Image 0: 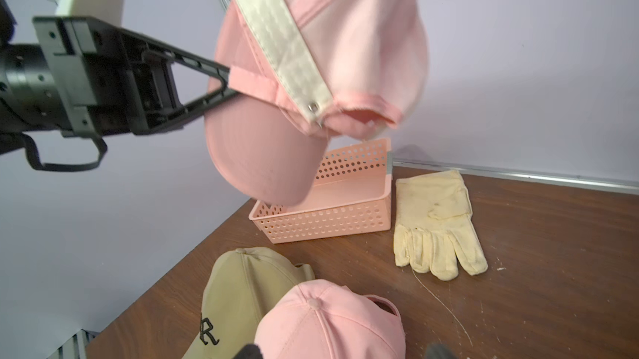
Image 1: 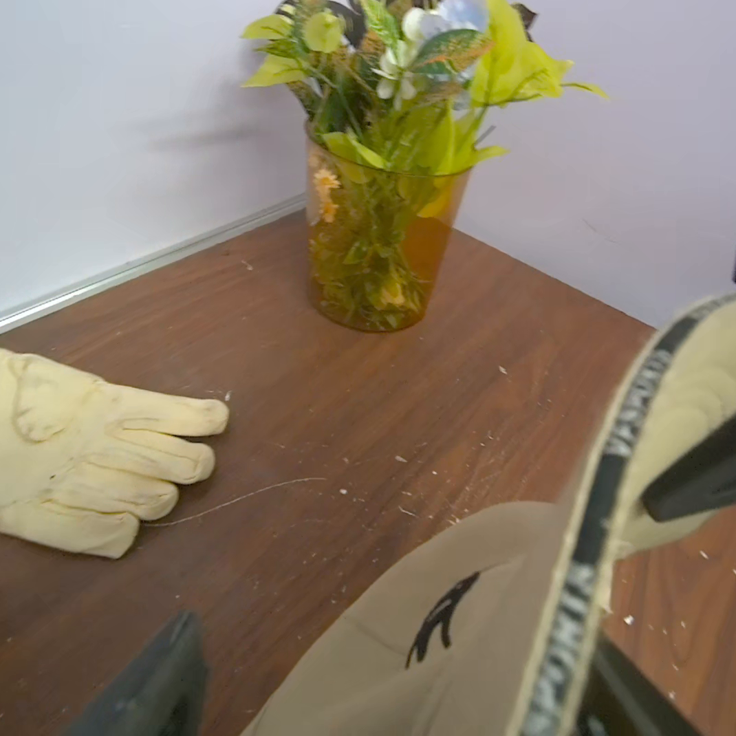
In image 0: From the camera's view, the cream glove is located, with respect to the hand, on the right.
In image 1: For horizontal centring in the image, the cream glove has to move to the right.
